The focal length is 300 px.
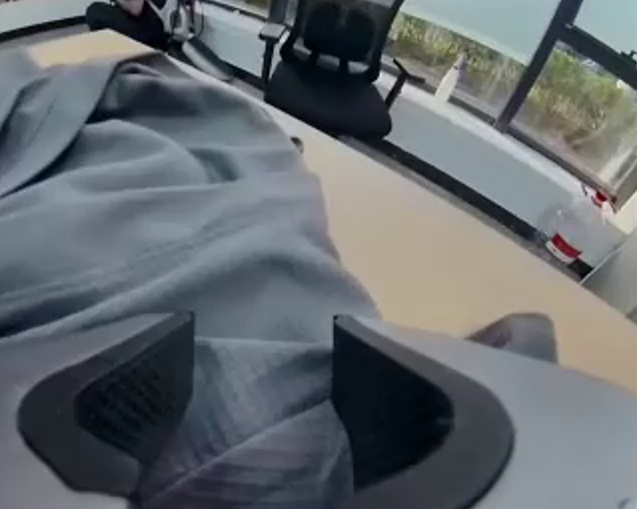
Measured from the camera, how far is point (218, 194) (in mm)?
129

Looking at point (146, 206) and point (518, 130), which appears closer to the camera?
point (146, 206)

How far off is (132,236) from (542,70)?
6.395 feet

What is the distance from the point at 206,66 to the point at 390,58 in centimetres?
119.0

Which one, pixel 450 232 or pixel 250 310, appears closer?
pixel 250 310

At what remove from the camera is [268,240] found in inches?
4.98

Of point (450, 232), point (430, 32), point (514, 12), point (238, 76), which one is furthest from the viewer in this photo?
point (238, 76)

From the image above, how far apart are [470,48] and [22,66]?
1.94 m

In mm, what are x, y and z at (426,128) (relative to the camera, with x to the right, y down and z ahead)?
(605, -651, 1514)

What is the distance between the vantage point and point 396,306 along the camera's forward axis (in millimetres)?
194

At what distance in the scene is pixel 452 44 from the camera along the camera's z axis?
140.5 cm

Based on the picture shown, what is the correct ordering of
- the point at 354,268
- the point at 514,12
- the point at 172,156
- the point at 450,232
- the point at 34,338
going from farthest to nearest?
the point at 514,12
the point at 450,232
the point at 354,268
the point at 172,156
the point at 34,338

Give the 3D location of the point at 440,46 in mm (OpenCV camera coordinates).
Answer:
(761, -1148, 1442)

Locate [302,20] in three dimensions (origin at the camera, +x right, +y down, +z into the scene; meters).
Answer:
(-0.038, -0.996, 1.042)

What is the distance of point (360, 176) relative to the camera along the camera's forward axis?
0.27 metres

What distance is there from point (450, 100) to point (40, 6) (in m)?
3.47

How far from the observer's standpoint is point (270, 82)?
1018mm

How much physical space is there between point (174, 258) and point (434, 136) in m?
1.69

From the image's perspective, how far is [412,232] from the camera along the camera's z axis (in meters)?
0.24

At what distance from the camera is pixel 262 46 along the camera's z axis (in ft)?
5.17

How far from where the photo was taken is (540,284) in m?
0.26

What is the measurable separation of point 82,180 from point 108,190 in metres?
0.01
